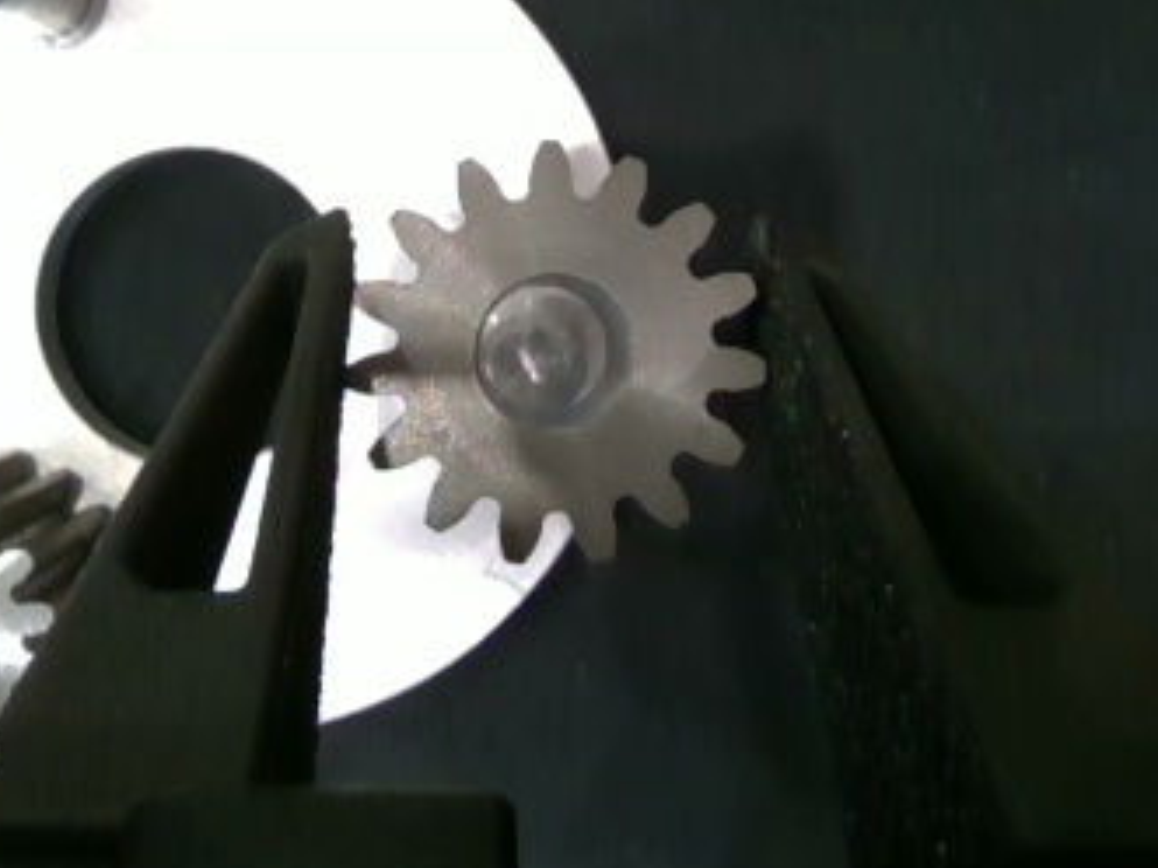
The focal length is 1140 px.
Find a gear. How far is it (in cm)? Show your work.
Position in the image: (558, 365)
Edge pixels: (537, 156), (587, 552)
Apparent size = sqrt((587 - 537)^2 + (552 - 156)^2) = 399 px
Real size ≈ 4.1 cm
Depth = focal length * real size / apparent size = 1140 * 4.1 / 399 = 11.7 cm
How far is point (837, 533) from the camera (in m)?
0.096
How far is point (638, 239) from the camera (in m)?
0.117
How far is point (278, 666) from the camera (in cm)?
7.2
